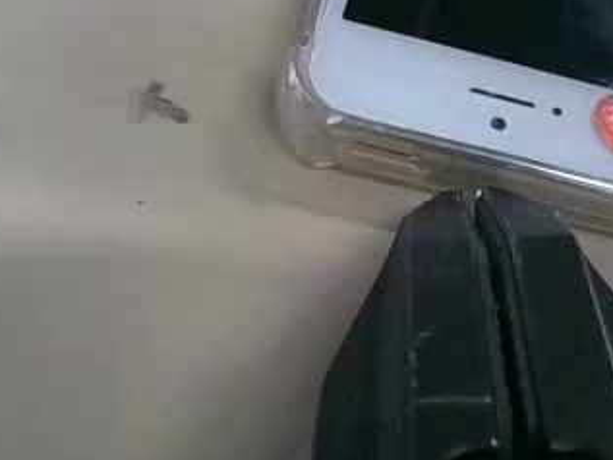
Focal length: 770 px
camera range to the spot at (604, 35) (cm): 11
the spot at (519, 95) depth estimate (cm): 10
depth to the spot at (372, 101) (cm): 10
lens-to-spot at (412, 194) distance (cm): 10
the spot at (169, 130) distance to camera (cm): 10
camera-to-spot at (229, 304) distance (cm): 9
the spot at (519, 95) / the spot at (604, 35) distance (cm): 2
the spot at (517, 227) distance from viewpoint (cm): 9
